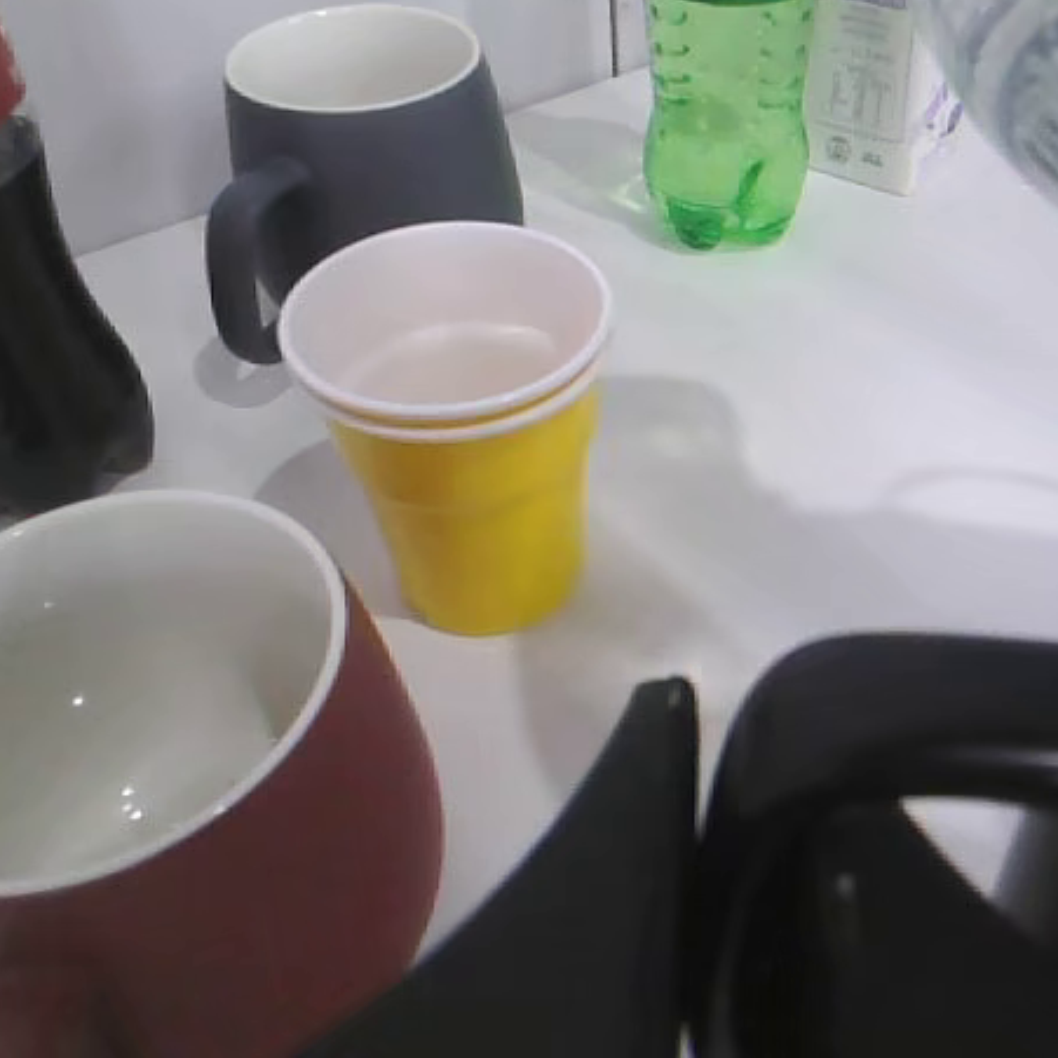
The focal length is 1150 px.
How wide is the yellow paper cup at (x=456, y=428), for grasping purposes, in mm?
58mm.

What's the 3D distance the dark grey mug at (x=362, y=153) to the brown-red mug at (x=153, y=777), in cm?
19cm.

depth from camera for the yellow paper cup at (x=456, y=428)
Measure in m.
0.23m.

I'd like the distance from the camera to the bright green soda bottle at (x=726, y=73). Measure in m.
0.40m.

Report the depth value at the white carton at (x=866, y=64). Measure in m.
0.44m.

